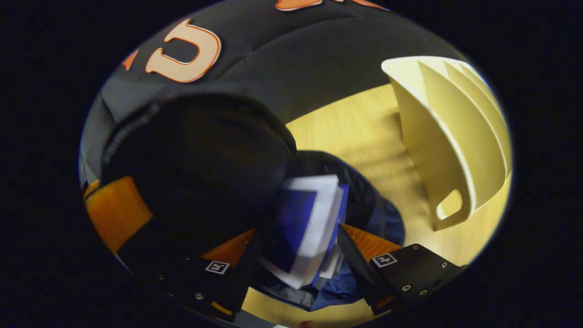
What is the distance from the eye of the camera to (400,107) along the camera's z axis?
0.535 feet

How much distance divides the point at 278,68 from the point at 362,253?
46.6cm

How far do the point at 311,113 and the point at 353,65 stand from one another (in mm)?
261

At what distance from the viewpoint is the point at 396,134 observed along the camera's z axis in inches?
10.66

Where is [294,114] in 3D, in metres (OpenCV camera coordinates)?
(0.010, -0.223, 0.507)

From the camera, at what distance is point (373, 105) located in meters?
0.35

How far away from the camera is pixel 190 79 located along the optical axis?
11.82 inches

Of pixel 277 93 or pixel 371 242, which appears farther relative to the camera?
pixel 277 93

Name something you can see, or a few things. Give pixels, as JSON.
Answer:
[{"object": "blue-covered book", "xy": [309, 228]}, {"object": "cream bookshelf", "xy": [451, 136]}]

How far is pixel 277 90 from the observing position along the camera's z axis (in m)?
0.41

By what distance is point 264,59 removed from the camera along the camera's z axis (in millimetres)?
288

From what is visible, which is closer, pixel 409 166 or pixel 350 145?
pixel 409 166

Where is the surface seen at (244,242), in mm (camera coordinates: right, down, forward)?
(-42, 75, 108)

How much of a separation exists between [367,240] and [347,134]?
326 mm

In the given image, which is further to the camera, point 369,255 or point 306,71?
point 306,71

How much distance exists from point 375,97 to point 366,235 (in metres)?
0.45

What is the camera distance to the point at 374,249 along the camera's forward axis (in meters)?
0.08

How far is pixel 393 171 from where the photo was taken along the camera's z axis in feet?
0.79
